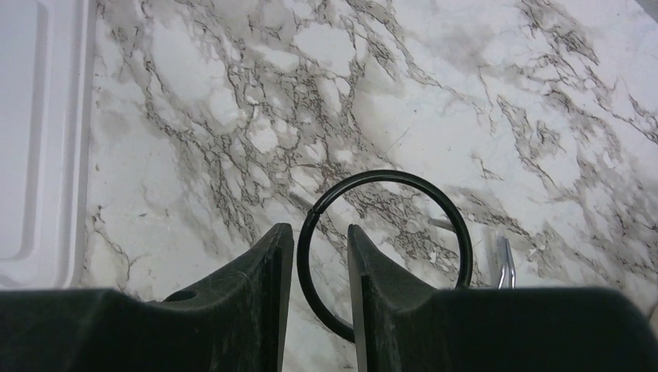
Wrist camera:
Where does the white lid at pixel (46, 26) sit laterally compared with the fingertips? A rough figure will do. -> 23 cm to the left
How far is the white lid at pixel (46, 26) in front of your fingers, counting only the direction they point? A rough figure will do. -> 20 cm
